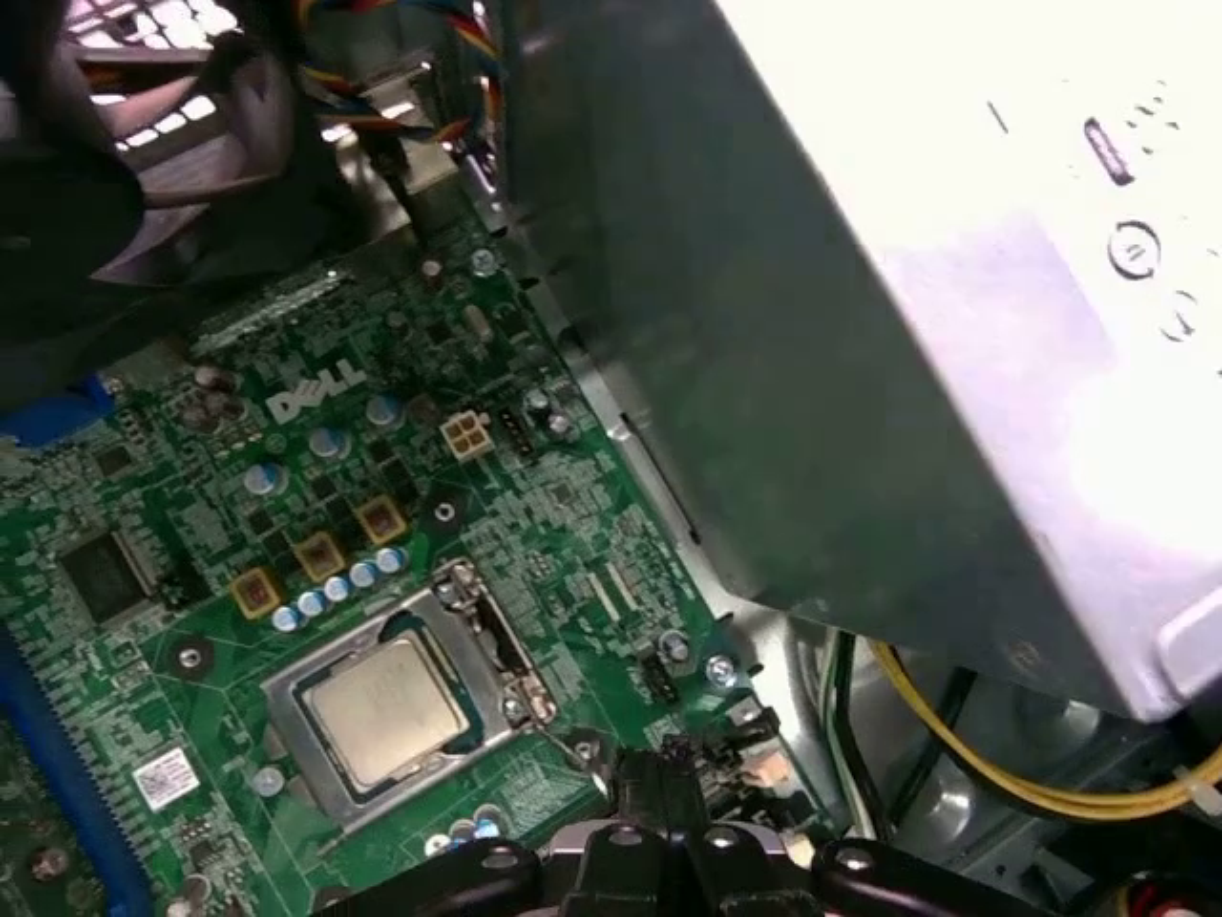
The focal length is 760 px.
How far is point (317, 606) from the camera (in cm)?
19.3
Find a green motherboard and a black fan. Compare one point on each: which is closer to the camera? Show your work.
Green motherboard: at (375, 428), depth: about 20.6 cm
Black fan: at (125, 237), depth: about 12.0 cm
Depths: 12.0 < 20.6
Closer to the camera: black fan
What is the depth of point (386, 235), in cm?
18.2
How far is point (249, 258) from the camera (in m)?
0.151
